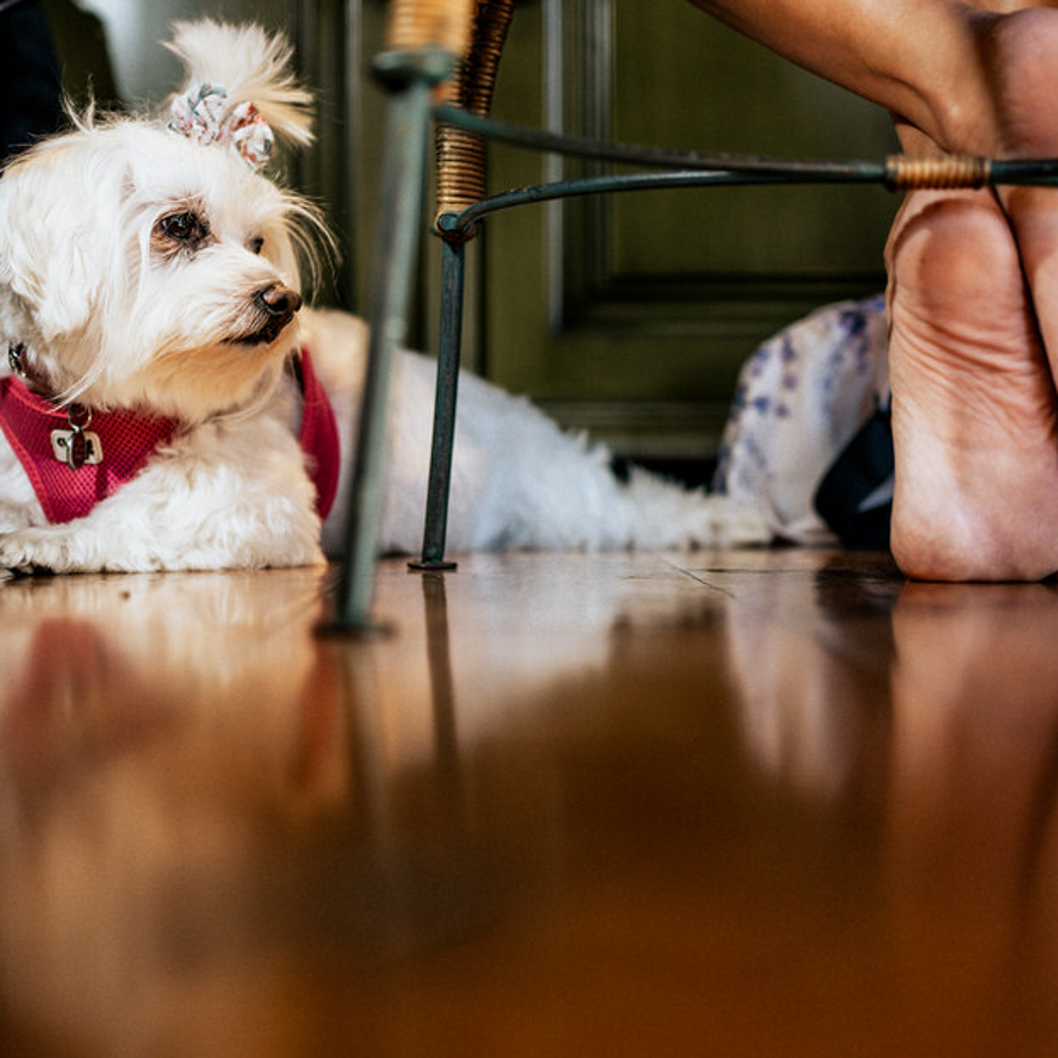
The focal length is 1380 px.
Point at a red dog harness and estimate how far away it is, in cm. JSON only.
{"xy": [131, 438], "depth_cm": 60.8}
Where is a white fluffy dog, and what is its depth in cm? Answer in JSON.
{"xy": [218, 372], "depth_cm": 60.2}
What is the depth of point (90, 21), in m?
0.893
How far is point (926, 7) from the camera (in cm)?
42.6
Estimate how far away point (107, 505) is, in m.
0.588
